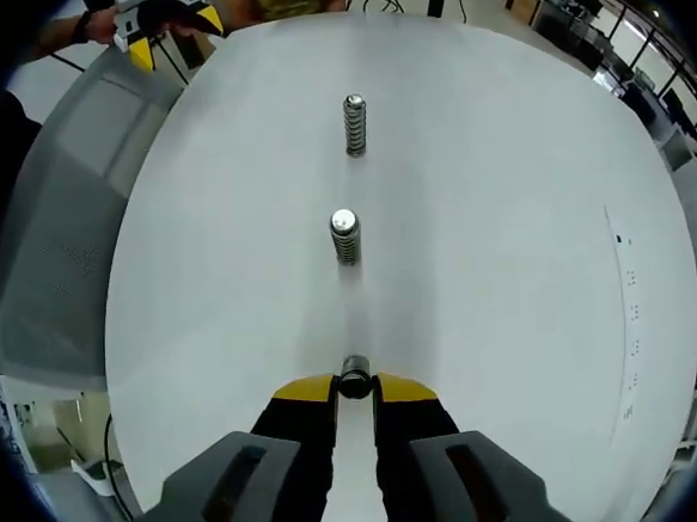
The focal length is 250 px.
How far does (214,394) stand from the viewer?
15.2cm

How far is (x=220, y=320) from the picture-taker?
0.168 meters

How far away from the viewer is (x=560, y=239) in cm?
17.3

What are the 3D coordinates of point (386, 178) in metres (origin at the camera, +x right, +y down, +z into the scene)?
(0.030, -0.066, 0.193)

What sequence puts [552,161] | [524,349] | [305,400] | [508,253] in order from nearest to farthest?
[305,400], [524,349], [508,253], [552,161]

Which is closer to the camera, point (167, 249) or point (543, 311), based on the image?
point (543, 311)

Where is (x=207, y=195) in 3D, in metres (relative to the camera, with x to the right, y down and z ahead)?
(-0.127, -0.060, 0.198)

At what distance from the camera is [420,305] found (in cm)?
16.5

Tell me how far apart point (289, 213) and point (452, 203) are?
0.416 feet

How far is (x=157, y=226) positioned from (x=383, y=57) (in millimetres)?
329

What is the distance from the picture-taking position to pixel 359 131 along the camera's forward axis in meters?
0.170

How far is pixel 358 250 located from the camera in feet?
0.517

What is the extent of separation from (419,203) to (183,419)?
262 millimetres

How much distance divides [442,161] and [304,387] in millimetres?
198

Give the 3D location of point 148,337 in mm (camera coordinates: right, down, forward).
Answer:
(-177, 66, 165)

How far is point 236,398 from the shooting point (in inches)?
5.95

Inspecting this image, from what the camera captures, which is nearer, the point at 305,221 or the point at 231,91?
the point at 305,221

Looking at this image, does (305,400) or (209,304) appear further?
(209,304)

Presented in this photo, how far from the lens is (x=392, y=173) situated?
0.194 meters

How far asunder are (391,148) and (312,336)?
16.4 cm

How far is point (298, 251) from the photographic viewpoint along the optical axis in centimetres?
17.9

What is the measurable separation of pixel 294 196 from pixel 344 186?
0.040 meters

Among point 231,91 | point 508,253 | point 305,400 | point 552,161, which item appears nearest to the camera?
point 305,400
